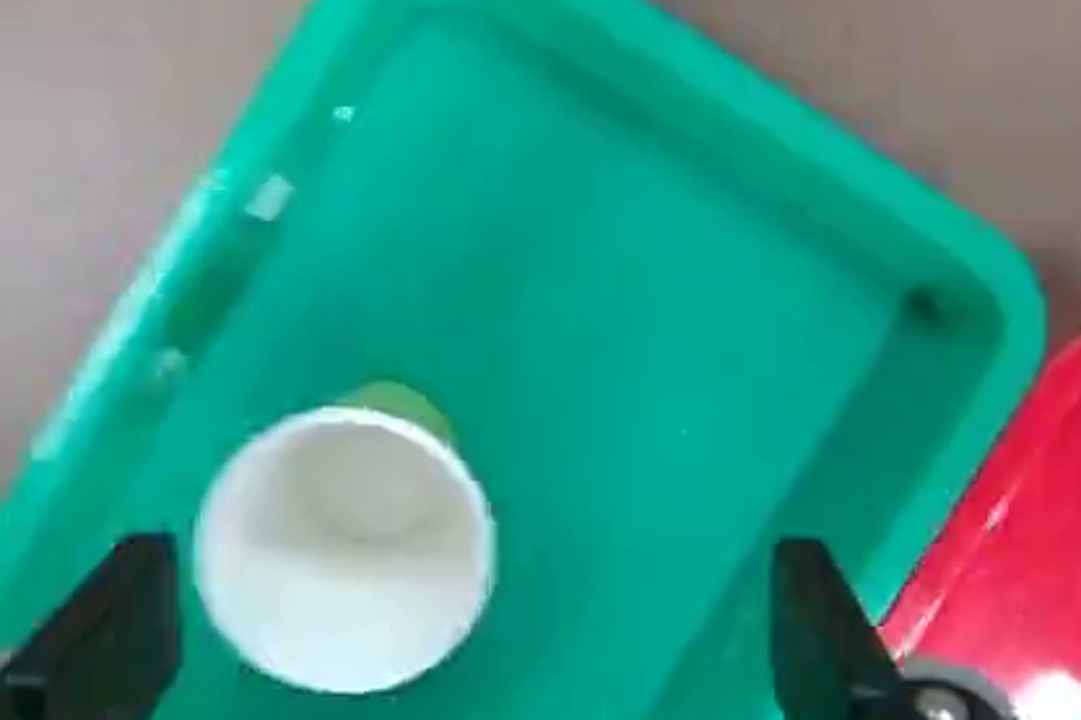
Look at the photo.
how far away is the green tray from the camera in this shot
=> About 35.6 centimetres
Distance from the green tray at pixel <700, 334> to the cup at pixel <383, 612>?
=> About 14.9 centimetres
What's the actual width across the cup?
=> About 7.5 centimetres
